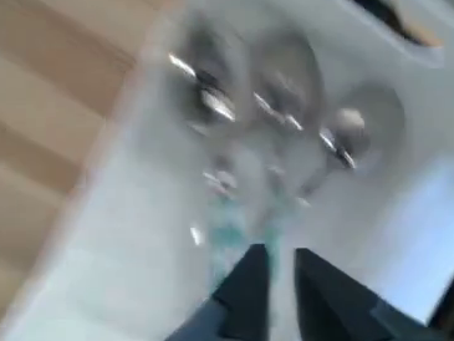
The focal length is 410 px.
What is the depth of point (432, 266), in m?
0.169
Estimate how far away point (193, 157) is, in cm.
20.5
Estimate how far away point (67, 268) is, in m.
0.202
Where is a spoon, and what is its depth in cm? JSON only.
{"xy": [365, 123], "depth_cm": 20.8}
